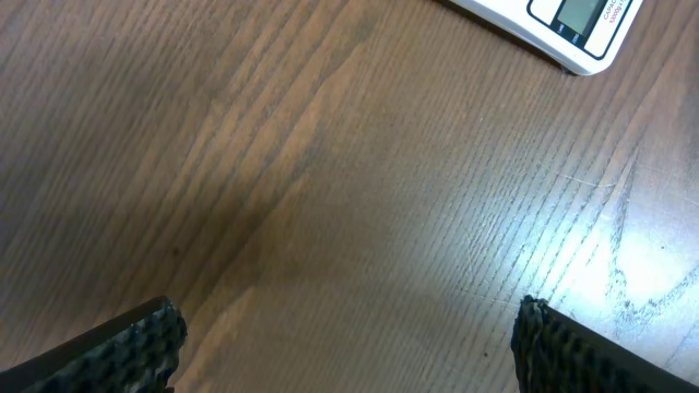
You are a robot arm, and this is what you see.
- Which direction and how far sideways to align the fingertips with the scale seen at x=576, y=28 in centimeters? Use a full sentence.
- The TCP must translate sideways to align with the scale, by 12.9 cm right.
- vertical offset, wrist-cam image, gripper line to the scale
Answer in centimeters. Use a full sentence.
- In the gripper frame, the vertical correction needed to align with the scale is 7.0 cm up.
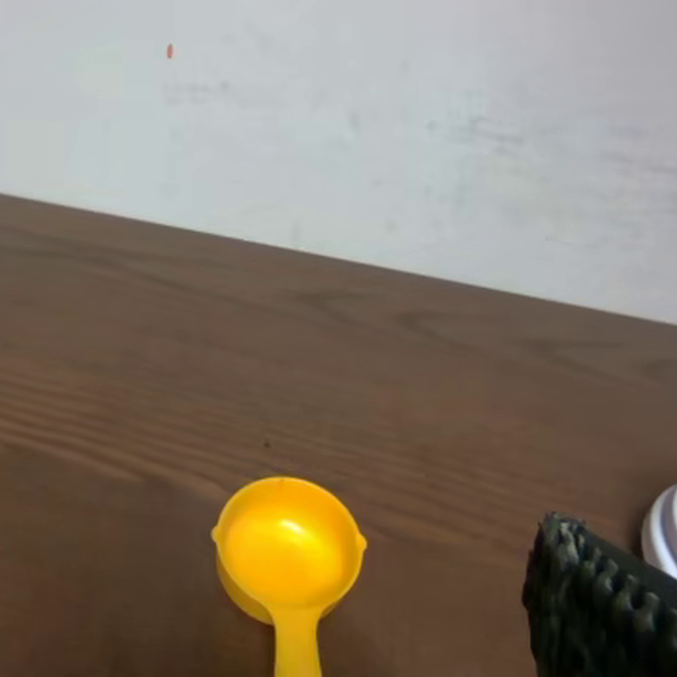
- Which direction and how far sideways to align the fingertips with the scoop seen at x=288, y=538 in centimeters? Use a full sentence.
- The TCP must translate sideways to align with the scoop seen at x=288, y=538, by 2.0 cm right.
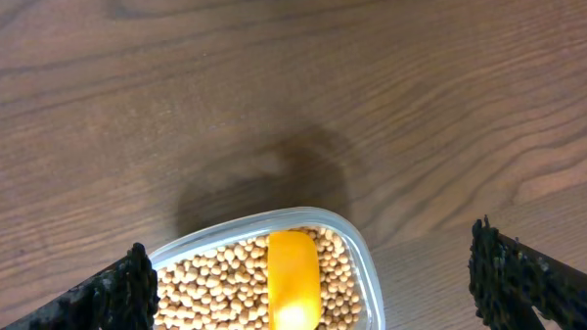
- Which direction and how far sideways to align the fingertips with the yellow scoop in centimeters? Use a full sentence.
- The TCP must translate sideways to align with the yellow scoop, by 0.4 cm left.
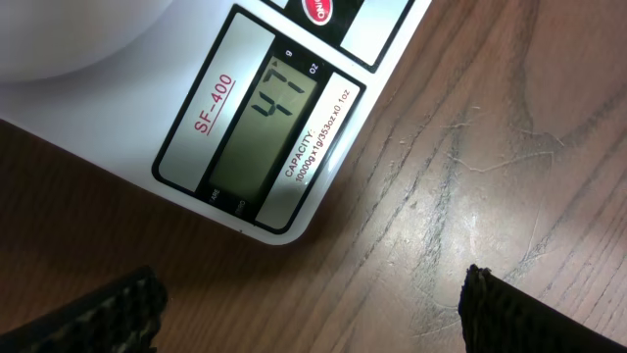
- Which direction and how far sideways to align the fingertips with the display seen at x=284, y=89 in centimeters? Use a full sentence.
- The TCP must translate sideways to align with the display seen at x=284, y=89, by 1.1 cm left.
